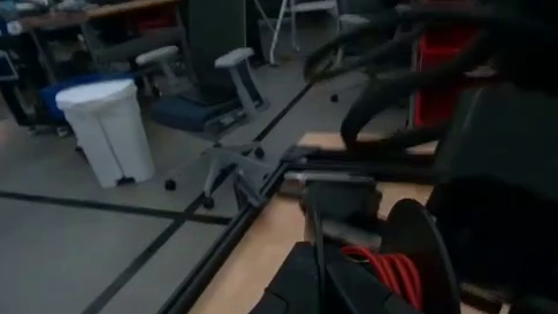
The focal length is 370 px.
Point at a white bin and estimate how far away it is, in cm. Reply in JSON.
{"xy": [100, 108], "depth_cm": 215.9}
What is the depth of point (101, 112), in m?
2.170
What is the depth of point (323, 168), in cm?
62.6
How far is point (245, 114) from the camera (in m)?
2.032
